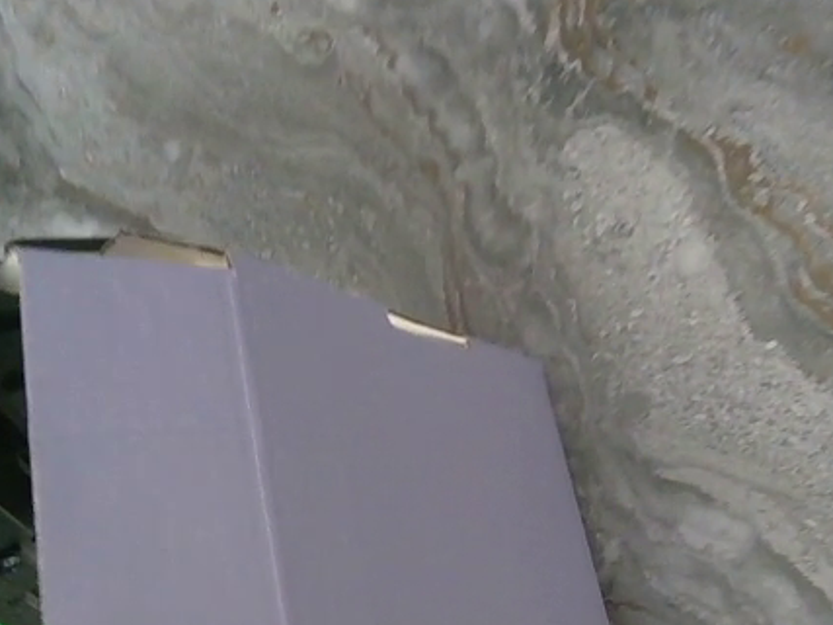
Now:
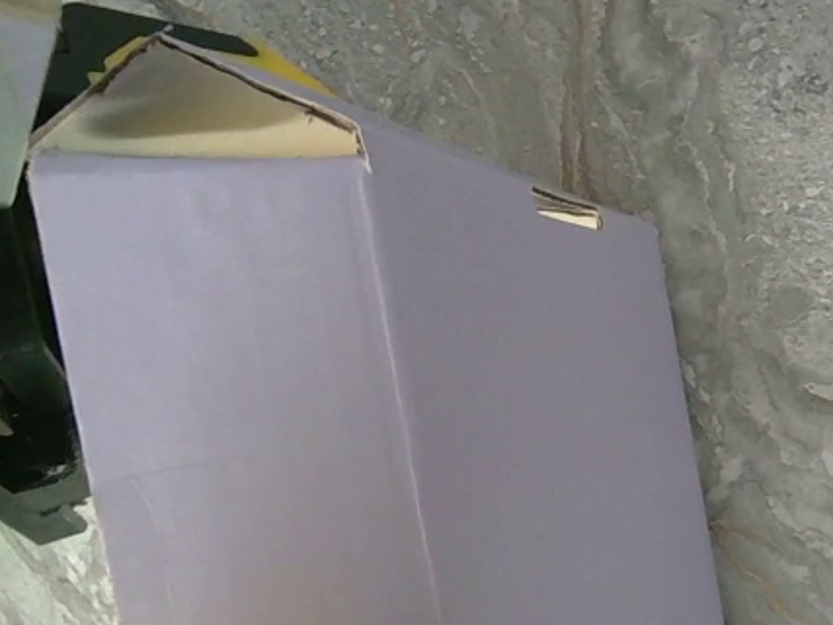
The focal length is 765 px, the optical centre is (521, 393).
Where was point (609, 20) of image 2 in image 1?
[468, 202]
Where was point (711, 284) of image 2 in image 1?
[571, 397]
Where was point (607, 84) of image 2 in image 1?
[473, 251]
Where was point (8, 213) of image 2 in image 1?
moved
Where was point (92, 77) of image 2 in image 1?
moved
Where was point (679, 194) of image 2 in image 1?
[538, 328]
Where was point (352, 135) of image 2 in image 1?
moved
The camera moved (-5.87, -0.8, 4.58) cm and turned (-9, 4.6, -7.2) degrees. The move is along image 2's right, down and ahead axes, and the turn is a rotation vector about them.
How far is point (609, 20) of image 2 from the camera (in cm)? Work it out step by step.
Match in image 1: (468, 202)
Lens distortion: small
With the camera's turn undone = (468, 202) rotated by (9, -4.6, 7.2) degrees = (435, 57)
Shift in x = 435 - 609 = -174 px
Pixels from centre = 435 - 521 = -86 px
Depth = (focal length · move right - pixels from centre · move ahead) / shift = (765 · (-5.87) - (-86) · 4.58) / (-174) = (-4490.55 - (-393.88)) / (-174) = -4096.67 / (-174) = 23.5 cm
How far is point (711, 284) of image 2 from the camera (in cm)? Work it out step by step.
Match in image 1: (571, 397)
Lens distortion: small
With the camera's turn undone = (571, 397) rotated by (9, -4.6, 7.2) degrees = (516, 279)
Shift in x = 516 - 711 = -195 px
Pixels from centre = 516 - 521 = -5 px
Depth = (focal length · move right - pixels from centre · move ahead) / shift = (765 · (-5.87) - (-5) · 4.58) / (-195) = (-4490.55 - (-22.9)) / (-195) = -4467.65 / (-195) = 22.9 cm
